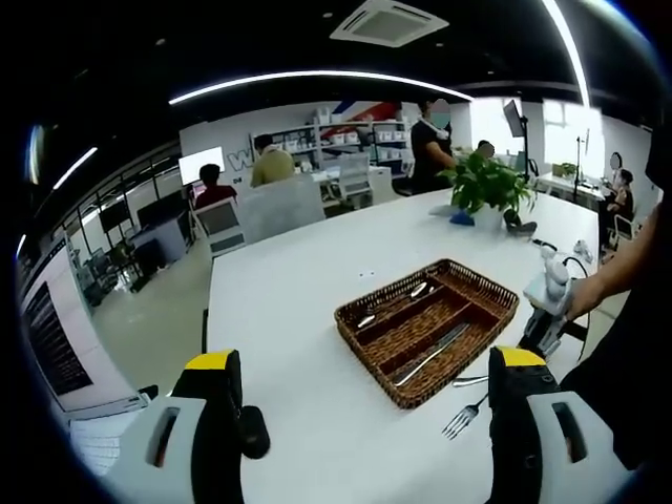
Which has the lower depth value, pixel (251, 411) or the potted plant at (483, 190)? That's pixel (251, 411).
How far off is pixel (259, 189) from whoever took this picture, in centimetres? 102 cm, roughly.
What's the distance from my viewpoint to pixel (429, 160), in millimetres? The depth is 1447 mm.
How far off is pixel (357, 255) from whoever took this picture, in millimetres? Approximately 761 mm.
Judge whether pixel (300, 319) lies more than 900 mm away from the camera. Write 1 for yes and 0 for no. 0
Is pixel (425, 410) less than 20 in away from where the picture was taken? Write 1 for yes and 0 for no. 1
